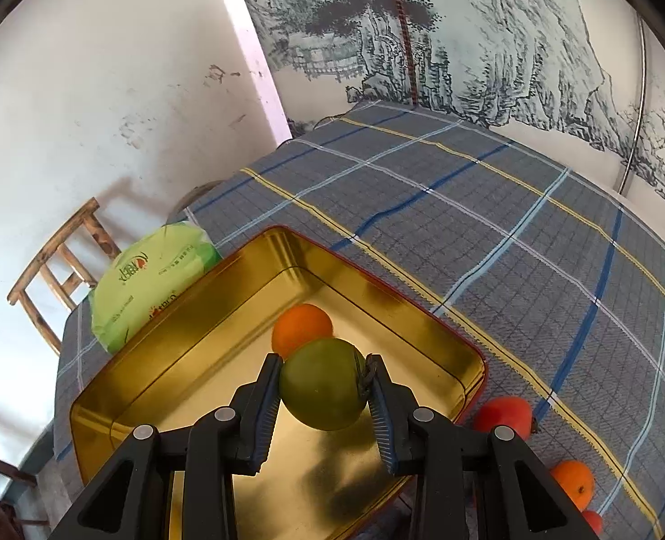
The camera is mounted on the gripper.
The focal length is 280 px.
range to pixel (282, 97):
79.3 centimeters.
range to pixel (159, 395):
17.5 centimeters.
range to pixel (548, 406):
12.1 centimeters.
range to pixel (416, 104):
54.2 centimeters.
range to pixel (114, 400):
15.3 centimeters.
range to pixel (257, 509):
11.6 centimeters.
